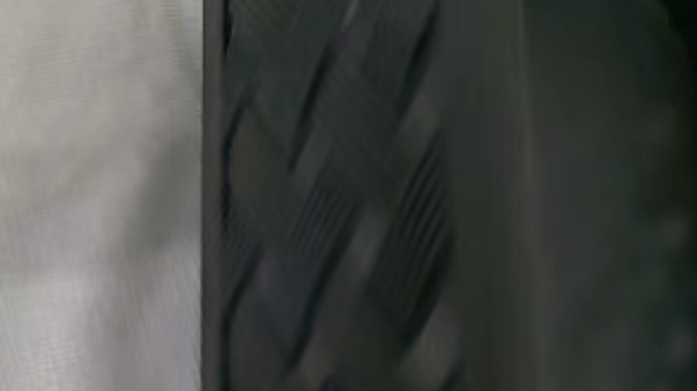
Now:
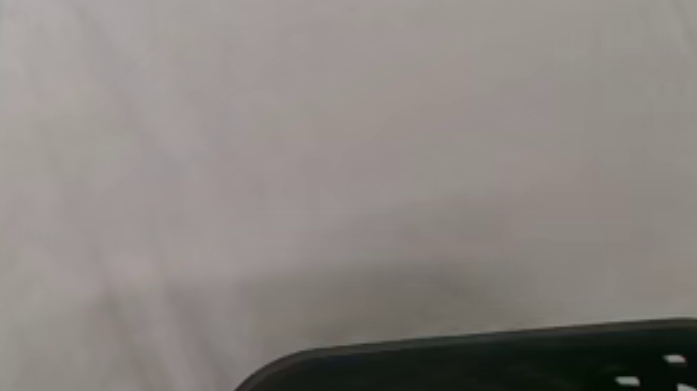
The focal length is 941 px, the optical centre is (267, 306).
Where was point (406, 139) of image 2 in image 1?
out of view
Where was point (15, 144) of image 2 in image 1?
out of view
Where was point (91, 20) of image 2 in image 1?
out of view
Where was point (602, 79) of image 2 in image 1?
out of view
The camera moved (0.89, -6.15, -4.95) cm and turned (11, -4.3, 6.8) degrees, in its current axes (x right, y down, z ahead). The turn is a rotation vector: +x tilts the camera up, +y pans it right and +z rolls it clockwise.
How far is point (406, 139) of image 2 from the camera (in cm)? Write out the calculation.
In image 1: out of view, so can't triangulate
Depth by eye ≈ 26.0 cm
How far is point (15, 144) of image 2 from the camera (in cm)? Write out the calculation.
In image 1: out of view, so can't triangulate
Depth by eye ≈ 24.5 cm
